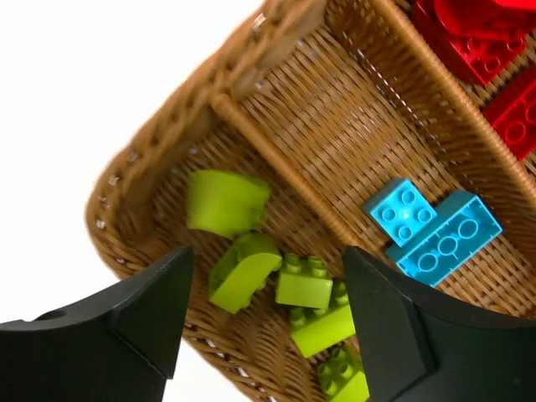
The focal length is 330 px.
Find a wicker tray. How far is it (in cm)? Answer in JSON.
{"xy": [327, 100], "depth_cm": 21.2}
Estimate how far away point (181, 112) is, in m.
0.161
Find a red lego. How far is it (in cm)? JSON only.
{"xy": [511, 113], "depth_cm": 19.2}
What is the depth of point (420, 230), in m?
0.208
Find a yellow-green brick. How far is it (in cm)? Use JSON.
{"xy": [243, 270], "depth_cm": 19.4}
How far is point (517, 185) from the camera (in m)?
0.171
